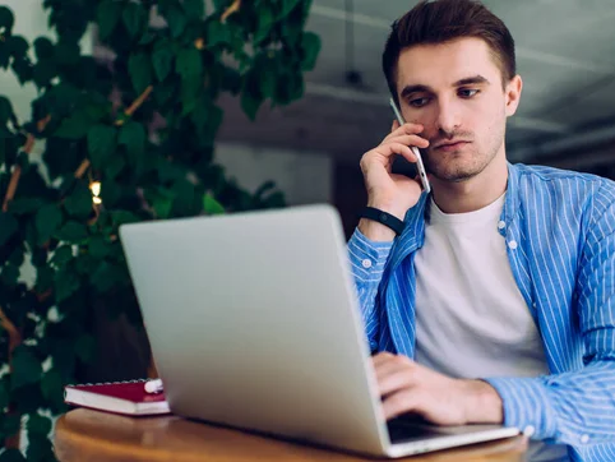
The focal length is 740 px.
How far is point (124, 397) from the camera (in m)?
1.050
